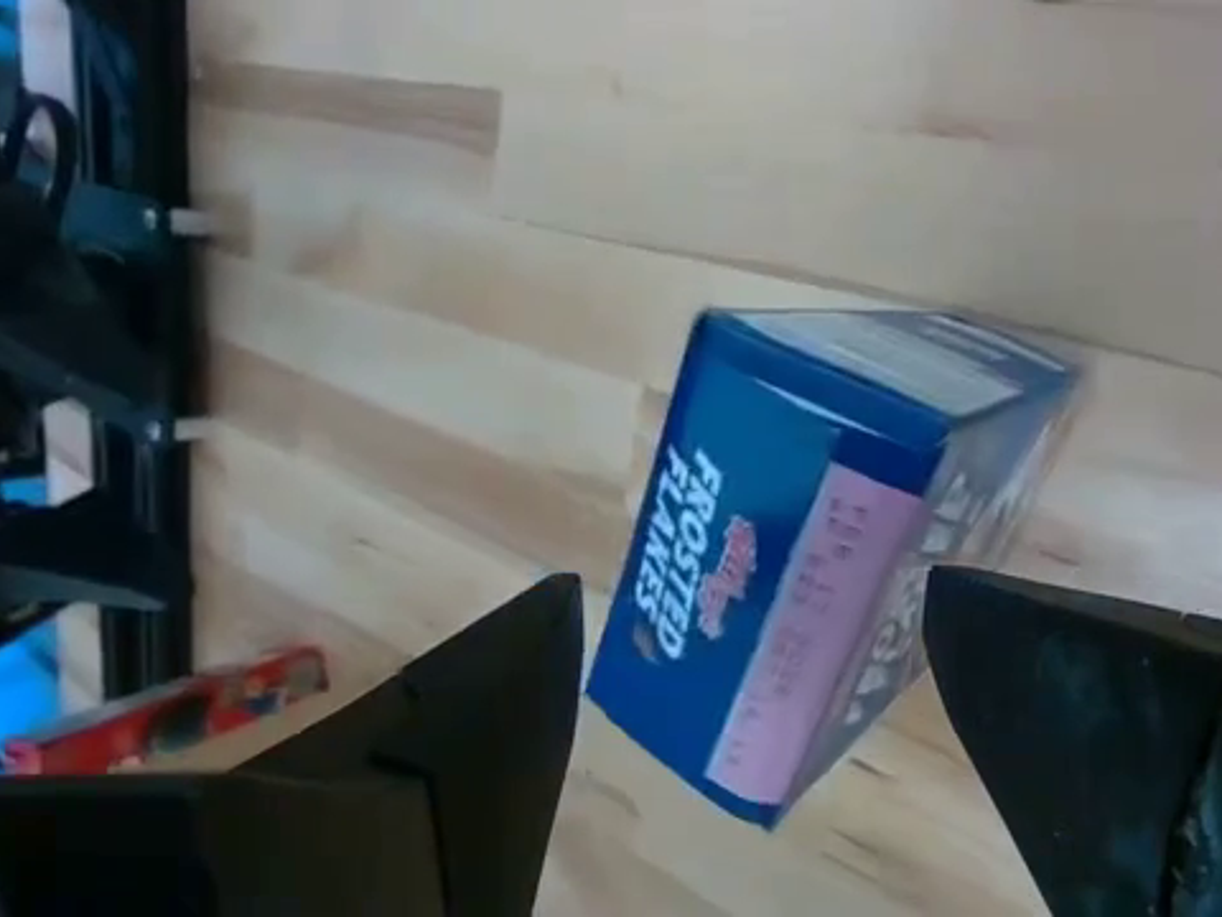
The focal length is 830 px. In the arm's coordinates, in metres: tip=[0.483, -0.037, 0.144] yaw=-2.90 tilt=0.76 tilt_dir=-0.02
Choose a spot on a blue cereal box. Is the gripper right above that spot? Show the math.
Blue cereal box: pixel (861, 429)
Where the gripper would land: (823, 579)
Error right in the image: about 0.005 m
Error up in the image: about 0.023 m
Image right, in the arm's axes = (cos(yaw), sin(yaw)) = (cos(-2.90), sin(-2.90)) = (-0.971, -0.239)
Image up, in the arm's axes = (-sin(yaw), cos(yaw)) = (0.239, -0.971)
Move = error right * image right + error up * image up = 0.005 * (-0.971, -0.239) + 0.023 * (0.239, -0.971) = (0.001, -0.024) m
New position = tip + move = (0.483, -0.037) + (0.001, -0.024) = (0.484, -0.061) m
Distance to move = sqrt(0.001^2 + (-0.024)^2) = 0.024 m
Lined up (within 0.02 m)? 0.024 >= 0.02, so no
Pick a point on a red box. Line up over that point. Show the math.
Red box: pixel (194, 709)
Where the gripper would land: (823, 579)
Error right in the image: about -0.335 m
Error up in the image: about -0.134 m
Image right, in the arm's axes = (cos(yaw), sin(yaw)) = (cos(-2.90), sin(-2.90)) = (-0.971, -0.239)
Image up, in the arm's axes = (-sin(yaw), cos(yaw)) = (0.239, -0.971)
Move = error right * image right + error up * image up = -0.335 * (-0.971, -0.239) + (-0.134) * (0.239, -0.971) = (0.293, 0.210) m
New position = tip + move = (0.483, -0.037) + (0.293, 0.210) = (0.776, 0.173) m
Distance to move = sqrt(0.293^2 + 0.210^2) = 0.360 m
Lined up before the move (within 0.02 m)? 0.360 >= 0.02, so no
